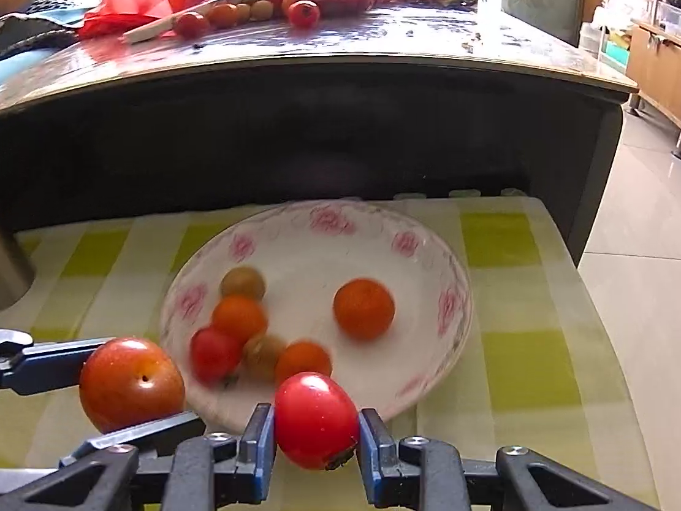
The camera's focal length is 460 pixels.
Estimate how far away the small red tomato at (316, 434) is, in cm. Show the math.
True size: about 3.0 cm
Edges: (316, 373), (316, 469)
Size in pixels = 469 - 373 = 96 px
Distance from the camera = focal length * true size / size in pixels = 460 * 3.0 / 96 = 14.4 cm
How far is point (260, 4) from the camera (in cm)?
43.1
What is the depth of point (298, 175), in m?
0.37
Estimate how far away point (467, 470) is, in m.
0.09
